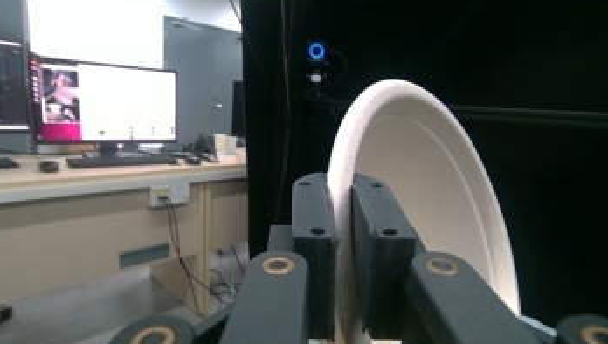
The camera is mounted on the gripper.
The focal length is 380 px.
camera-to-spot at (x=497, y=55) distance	1099 mm
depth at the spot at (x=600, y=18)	927 mm
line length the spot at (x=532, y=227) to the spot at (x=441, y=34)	646 mm
